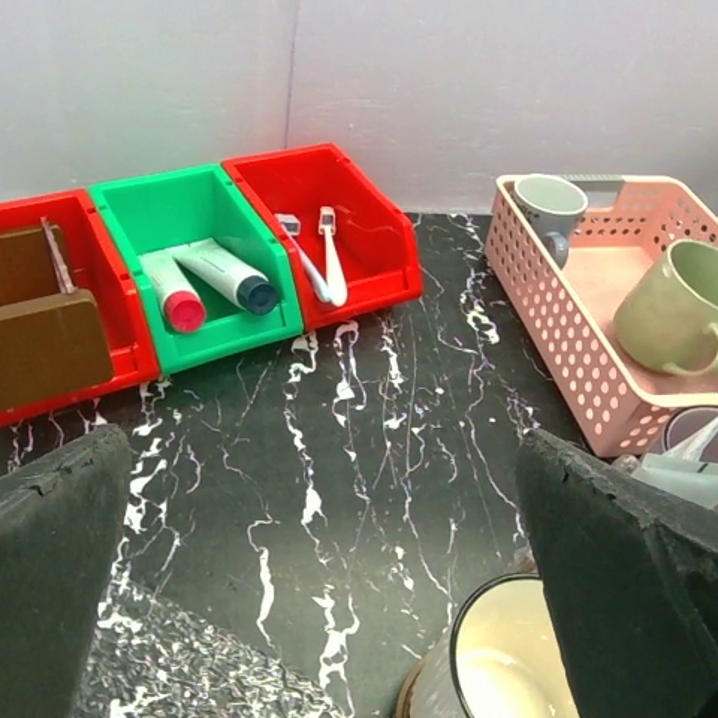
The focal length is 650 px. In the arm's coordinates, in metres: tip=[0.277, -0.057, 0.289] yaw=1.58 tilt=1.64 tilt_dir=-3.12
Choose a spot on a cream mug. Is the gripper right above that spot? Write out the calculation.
Cream mug: at (503, 658)
Where the gripper would land: below the image
Error right in the image ≈ 0.097 m
Error up in the image ≈ 0.011 m
Image right, in the arm's axes = (cos(yaw), sin(yaw)) = (cos(1.58), sin(1.58)) = (-0.009, 1.000)
Image up, in the arm's axes = (-sin(yaw), cos(yaw)) = (-1.000, -0.009)
Move = error right × image right + error up × image up = 0.097 × (-0.009, 1.000) + 0.011 × (-1.000, -0.009) = (-0.012, 0.097) m
Goal = tip + move = (0.277, -0.057) + (-0.012, 0.097) = (0.265, 0.040) m
Distance to move = √((-0.012)² + 0.097²) = 0.098 m
Lined up (within 0.02 m)? 0.098 ≥ 0.02, so no
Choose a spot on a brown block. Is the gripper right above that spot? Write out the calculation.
Brown block: at (32, 344)
Where the gripper would land: below the image
Error right in the image ≈ -0.156 m
Error up in the image ≈ 0.181 m
Image right, in the arm's axes = (cos(yaw), sin(yaw)) = (cos(1.58), sin(1.58)) = (-0.009, 1.000)
Image up, in the arm's axes = (-sin(yaw), cos(yaw)) = (-1.000, -0.009)
Move = error right × image right + error up × image up = -0.156 × (-0.009, 1.000) + 0.181 × (-1.000, -0.009) = (-0.180, -0.158) m
Goal = tip + move = (0.277, -0.057) + (-0.180, -0.158) = (0.097, -0.215) m
Distance to move = √((-0.180)² + (-0.158)²) = 0.240 m
Lined up (within 0.02 m)? 0.240 ≥ 0.02, so no
